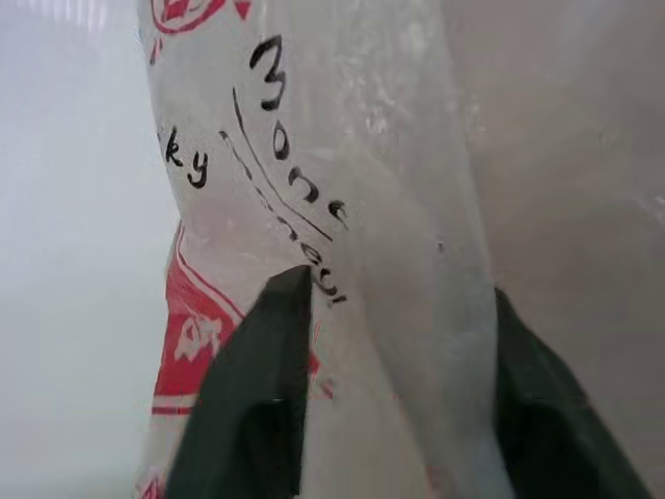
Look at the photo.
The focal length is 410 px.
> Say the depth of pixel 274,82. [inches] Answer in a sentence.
From where the picture was taken, pixel 274,82 is about 4 inches away.
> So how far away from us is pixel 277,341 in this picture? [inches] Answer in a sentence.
The photo places pixel 277,341 at a depth of 3 inches.
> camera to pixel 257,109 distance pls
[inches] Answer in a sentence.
The scene depth at pixel 257,109 is 4 inches.
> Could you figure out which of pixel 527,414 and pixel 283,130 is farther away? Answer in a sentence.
Comparing how far pixel 527,414 and pixel 283,130 are from the camera, the farther is pixel 283,130.
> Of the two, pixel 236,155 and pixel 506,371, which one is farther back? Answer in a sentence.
From the camera's viewpoint, the farther of pixel 236,155 and pixel 506,371 is pixel 236,155.
